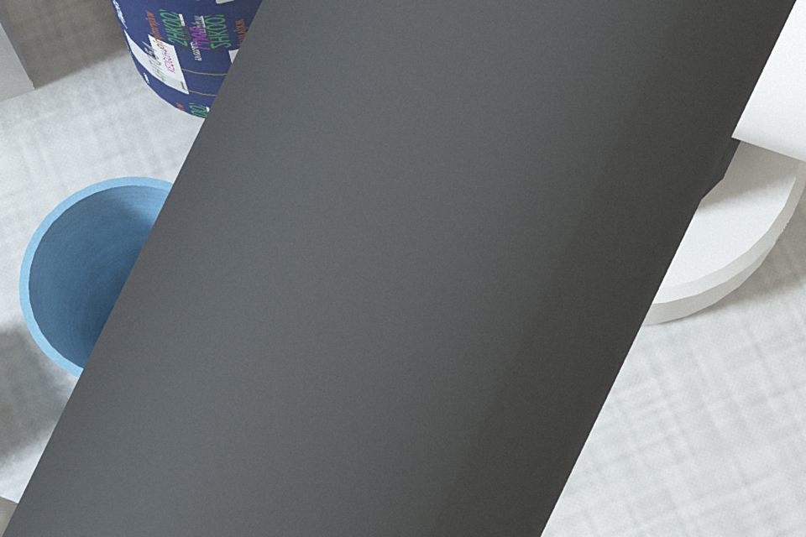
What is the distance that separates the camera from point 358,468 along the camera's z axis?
24.0cm

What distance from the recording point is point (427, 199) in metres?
0.241

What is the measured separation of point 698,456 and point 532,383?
1.238 ft

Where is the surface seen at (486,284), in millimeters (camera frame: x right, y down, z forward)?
(12, 2, 243)

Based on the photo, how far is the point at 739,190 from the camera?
607 mm

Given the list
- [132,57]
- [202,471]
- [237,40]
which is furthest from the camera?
[132,57]

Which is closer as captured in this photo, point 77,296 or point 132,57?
point 77,296

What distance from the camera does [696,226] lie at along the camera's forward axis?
603mm

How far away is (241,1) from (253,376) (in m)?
0.333

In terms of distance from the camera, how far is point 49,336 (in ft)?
1.790

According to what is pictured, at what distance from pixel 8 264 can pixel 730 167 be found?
262 mm

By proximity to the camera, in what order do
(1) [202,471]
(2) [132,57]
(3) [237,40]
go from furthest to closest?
(2) [132,57]
(3) [237,40]
(1) [202,471]

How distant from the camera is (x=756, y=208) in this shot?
0.605 metres

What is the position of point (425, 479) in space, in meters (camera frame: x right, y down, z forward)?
(0.003, 0.030, 0.243)

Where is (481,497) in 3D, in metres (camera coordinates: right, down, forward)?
(0.011, 0.033, 0.250)

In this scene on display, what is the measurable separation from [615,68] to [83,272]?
367 mm

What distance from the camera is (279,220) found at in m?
0.245

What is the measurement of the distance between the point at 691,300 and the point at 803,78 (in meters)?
0.174

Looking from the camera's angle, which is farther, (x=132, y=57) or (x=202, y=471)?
(x=132, y=57)

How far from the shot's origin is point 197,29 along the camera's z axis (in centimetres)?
57.3

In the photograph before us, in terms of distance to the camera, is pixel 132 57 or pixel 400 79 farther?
pixel 132 57

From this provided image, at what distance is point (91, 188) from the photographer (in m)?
0.552
